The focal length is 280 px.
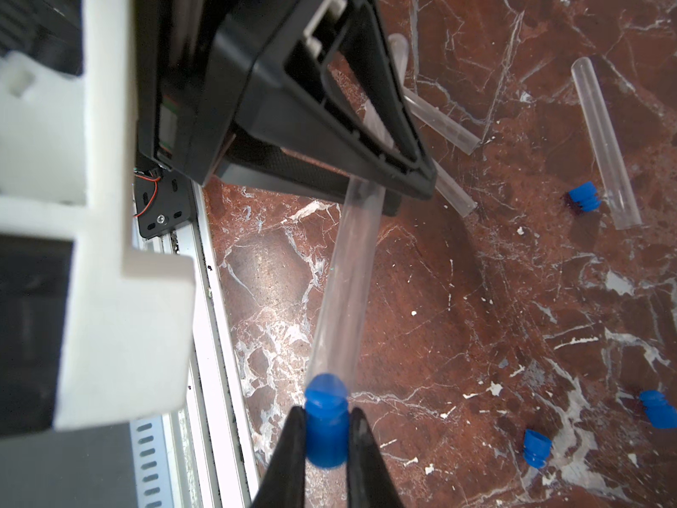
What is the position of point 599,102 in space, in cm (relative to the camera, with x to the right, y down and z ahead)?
(22.7, -12.3, 26.3)

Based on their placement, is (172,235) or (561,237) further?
(172,235)

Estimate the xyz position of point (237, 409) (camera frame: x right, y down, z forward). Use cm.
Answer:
(-9.9, 14.1, 27.3)

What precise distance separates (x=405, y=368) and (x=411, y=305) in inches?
2.03

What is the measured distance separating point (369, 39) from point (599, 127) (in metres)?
0.267

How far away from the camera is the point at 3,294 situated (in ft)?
0.134

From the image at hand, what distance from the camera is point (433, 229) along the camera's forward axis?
274 mm

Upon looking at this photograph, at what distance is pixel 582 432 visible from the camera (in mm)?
226

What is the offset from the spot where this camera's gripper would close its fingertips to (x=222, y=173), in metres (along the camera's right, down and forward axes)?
(-0.040, -0.080, 0.013)

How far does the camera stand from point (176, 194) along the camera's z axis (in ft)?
1.054

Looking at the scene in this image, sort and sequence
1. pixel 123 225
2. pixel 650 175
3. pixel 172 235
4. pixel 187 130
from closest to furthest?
pixel 123 225 < pixel 187 130 < pixel 650 175 < pixel 172 235

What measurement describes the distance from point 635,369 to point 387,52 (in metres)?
0.283

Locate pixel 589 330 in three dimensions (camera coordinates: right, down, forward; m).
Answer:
(0.198, 0.057, 0.238)

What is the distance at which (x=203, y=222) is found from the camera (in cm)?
32.0

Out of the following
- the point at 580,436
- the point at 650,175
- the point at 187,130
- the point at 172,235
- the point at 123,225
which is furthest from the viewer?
the point at 172,235

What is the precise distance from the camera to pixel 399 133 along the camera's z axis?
0.114 metres

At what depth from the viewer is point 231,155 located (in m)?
0.099

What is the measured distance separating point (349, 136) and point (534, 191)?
248 millimetres

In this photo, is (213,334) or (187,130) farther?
(213,334)

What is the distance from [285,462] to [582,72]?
0.372m

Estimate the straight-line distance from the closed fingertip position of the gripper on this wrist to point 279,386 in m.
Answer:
0.195

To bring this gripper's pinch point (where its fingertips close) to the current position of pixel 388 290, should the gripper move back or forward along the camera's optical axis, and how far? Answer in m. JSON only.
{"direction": "forward", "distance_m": 0.175}

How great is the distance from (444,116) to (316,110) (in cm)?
25.0

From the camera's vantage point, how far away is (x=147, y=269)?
0.175 ft

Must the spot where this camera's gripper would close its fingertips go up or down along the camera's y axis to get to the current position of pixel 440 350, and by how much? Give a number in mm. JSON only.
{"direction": "down", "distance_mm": 27}

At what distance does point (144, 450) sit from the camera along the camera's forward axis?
0.278 metres

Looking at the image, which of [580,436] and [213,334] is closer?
[580,436]
